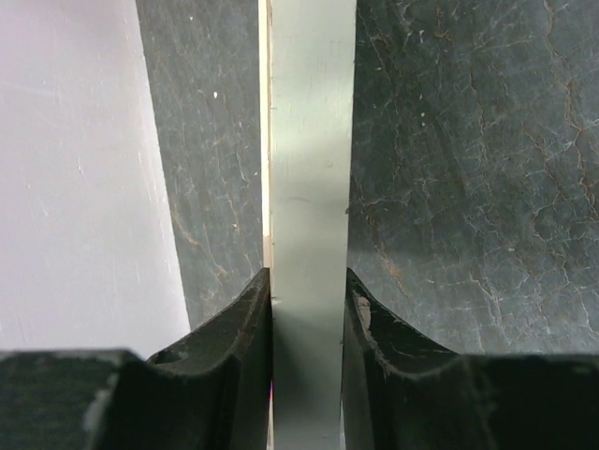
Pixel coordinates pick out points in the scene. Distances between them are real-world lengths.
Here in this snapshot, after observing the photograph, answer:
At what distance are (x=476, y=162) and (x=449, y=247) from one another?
0.231 ft

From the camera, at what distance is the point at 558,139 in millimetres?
256

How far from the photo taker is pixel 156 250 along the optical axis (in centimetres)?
62.2

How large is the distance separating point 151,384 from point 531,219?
295mm

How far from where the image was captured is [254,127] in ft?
1.472

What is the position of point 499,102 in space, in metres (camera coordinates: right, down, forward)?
(0.139, -0.085, 0.276)

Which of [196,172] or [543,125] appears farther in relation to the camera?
[196,172]

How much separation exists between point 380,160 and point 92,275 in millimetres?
427

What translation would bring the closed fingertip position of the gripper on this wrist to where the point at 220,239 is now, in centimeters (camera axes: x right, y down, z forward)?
(-10.5, 0.0, 38.3)

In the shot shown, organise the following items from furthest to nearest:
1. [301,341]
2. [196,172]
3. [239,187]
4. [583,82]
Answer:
[196,172] > [239,187] > [583,82] > [301,341]

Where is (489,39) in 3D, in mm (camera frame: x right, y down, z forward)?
(130, -127, 273)

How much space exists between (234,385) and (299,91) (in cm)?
6.6

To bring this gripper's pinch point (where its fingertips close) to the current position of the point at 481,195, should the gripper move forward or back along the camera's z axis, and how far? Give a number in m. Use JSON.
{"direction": "forward", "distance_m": 0.147}

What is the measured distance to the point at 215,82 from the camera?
18.90 inches

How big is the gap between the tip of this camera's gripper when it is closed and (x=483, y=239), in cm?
20.5

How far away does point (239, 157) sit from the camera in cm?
47.6

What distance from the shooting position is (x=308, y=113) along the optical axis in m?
0.097

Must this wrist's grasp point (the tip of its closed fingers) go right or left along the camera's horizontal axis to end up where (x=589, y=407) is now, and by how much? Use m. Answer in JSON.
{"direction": "right", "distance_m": 0.020}

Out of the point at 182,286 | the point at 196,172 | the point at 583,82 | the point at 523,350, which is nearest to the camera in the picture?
the point at 583,82

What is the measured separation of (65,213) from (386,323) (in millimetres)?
550

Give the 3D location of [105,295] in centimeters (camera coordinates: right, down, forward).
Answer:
(-27.1, 9.9, 57.0)

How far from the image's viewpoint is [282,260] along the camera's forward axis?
108 millimetres

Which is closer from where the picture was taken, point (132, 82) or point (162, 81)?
point (162, 81)

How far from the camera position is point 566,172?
25.6 cm

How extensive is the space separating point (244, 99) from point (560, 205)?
0.326 m

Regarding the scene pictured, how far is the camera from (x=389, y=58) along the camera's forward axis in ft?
1.066

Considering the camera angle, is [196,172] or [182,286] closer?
[196,172]
